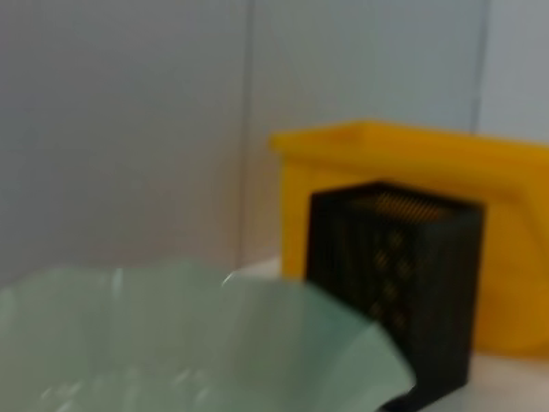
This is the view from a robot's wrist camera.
<question>How far does the camera sit from the spot at (367, 356)? Answer in millimetres. Tell me briefly.</question>
<answer>Somewhere near 411 mm.</answer>
<question>How far does the camera sit from the spot at (152, 227)? Answer in millimetres. Tell me briefly.</question>
<answer>Somewhere near 584 mm.</answer>
<question>How far does the camera sit from the spot at (437, 155)? Answer in millimetres. Tell me briefly.</question>
<answer>Somewhere near 661 mm.</answer>
<question>How far does the camera sit from the spot at (137, 307)? Answer in millimetres. Tell me briefly.</question>
<answer>Somewhere near 475 mm.</answer>
